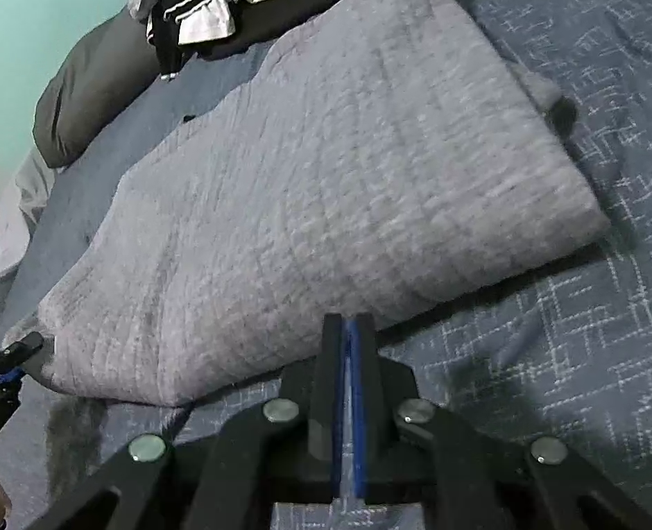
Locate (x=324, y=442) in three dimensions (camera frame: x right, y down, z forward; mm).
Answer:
(0, 34, 78)

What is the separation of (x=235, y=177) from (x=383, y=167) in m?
0.151

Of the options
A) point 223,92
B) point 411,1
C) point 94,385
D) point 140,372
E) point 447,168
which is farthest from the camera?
point 223,92

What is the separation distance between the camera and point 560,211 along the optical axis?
0.388 feet

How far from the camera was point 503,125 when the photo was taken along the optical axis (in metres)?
0.137

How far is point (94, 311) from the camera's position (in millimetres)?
335

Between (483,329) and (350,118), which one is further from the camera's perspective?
(350,118)

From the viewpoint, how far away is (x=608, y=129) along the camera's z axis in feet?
0.485

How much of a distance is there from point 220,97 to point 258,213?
336 mm

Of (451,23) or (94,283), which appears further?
(94,283)

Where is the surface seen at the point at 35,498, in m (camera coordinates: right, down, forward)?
(-0.317, 0.264, 0.337)

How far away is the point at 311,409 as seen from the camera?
3.34 inches

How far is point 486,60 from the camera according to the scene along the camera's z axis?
0.164 m

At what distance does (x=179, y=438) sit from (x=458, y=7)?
30.9cm

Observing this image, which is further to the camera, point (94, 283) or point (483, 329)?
point (94, 283)

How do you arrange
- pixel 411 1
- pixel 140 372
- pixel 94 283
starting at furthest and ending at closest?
1. pixel 94 283
2. pixel 140 372
3. pixel 411 1

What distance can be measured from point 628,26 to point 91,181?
3.052 feet

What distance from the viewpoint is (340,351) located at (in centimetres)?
10.5

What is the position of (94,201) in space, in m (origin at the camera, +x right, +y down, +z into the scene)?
(-0.409, -0.103, 0.673)

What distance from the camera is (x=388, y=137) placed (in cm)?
17.1

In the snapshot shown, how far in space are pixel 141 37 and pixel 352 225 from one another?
0.897 m

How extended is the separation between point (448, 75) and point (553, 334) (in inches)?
4.69

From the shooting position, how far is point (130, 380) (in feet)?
0.869
